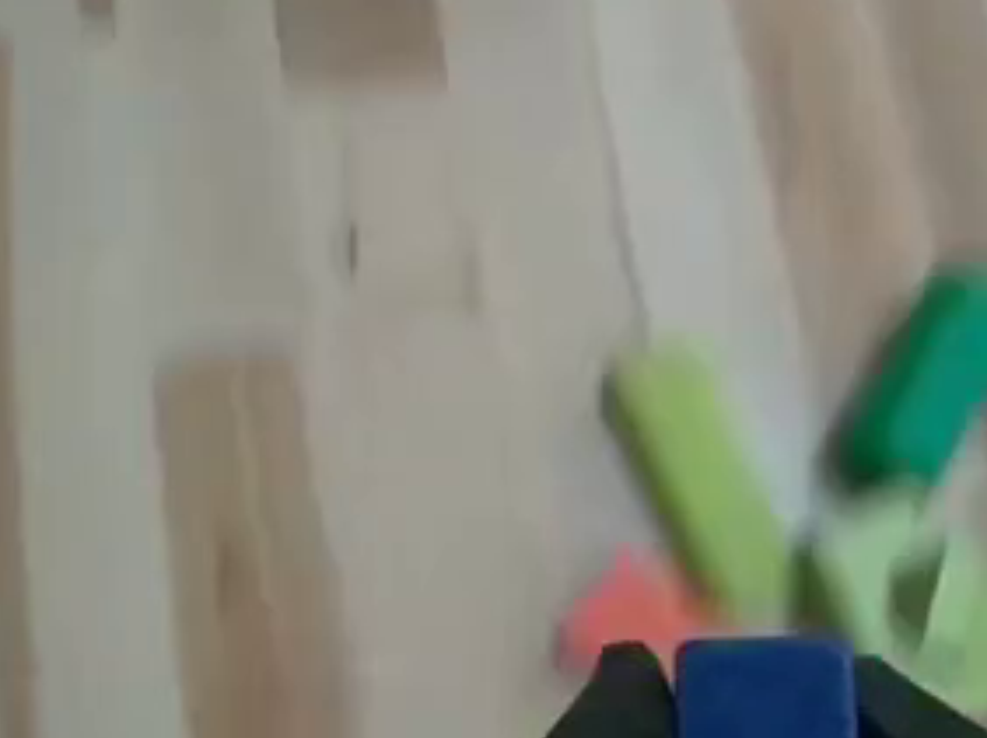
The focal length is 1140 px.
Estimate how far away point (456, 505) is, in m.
0.30
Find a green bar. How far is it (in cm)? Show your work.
Position in the image: (705, 487)
Edge pixels: (658, 512), (754, 469)
Size in the image = sqrt((754 - 658)^2 + (512 - 469)^2) = 105 px
True size ≈ 2.7 cm
Distance = focal length * true size / size in the image = 1140 * 2.7 / 105 = 29.3 cm
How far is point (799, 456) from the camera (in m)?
0.31
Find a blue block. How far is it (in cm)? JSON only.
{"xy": [764, 690], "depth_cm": 9.0}
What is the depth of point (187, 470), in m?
0.29
